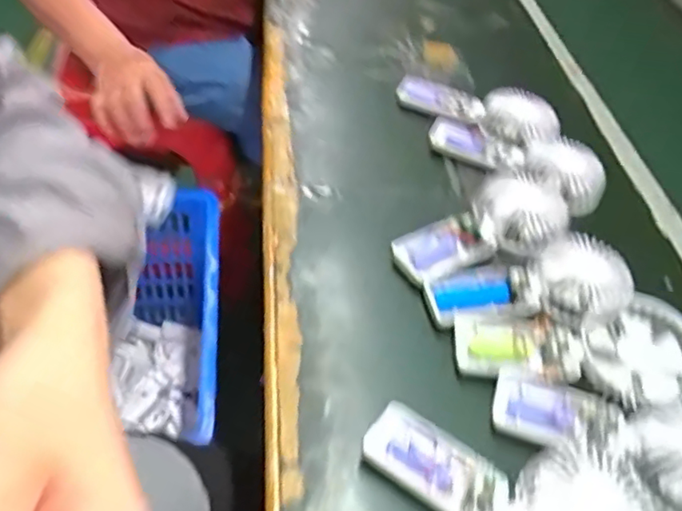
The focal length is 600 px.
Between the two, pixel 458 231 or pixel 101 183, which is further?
pixel 458 231

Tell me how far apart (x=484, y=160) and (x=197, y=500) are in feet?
1.40

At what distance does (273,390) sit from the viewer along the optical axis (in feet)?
1.43

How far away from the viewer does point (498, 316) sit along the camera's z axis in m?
0.49

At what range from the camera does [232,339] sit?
1257 mm

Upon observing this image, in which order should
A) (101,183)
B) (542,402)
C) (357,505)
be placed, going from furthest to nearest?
(542,402), (357,505), (101,183)

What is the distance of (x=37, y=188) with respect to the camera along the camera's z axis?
301 mm

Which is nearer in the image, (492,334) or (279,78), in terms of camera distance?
(492,334)

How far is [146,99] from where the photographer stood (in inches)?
26.16

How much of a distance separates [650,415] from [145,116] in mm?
563

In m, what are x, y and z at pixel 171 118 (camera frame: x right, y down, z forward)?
(-0.186, -0.151, 0.675)

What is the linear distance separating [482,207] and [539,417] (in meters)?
0.22

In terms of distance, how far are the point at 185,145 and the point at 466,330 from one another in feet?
2.46

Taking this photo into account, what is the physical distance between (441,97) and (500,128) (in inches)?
3.19

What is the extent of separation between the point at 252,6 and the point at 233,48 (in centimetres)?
10.5

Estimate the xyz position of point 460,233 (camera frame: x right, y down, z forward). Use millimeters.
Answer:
(111, -20, 552)

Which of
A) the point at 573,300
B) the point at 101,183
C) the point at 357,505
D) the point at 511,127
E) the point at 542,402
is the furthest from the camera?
the point at 511,127

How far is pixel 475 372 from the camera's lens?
17.87 inches

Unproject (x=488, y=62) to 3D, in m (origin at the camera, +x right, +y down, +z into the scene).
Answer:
(0.236, -0.308, 0.945)

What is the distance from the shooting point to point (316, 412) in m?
0.43

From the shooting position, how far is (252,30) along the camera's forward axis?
985 mm

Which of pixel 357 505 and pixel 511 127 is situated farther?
pixel 511 127

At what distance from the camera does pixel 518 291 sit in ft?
1.66
